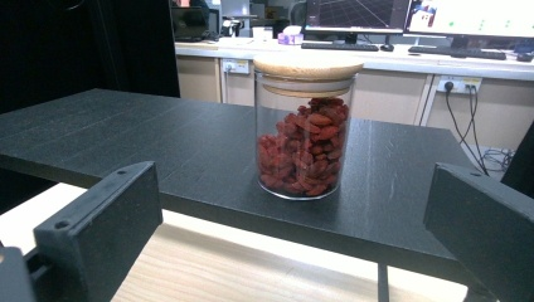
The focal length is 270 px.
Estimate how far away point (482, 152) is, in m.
1.397
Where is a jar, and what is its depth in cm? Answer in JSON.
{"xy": [305, 83], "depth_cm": 18.0}
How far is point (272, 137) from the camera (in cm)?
20.3
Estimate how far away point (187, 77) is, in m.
1.774
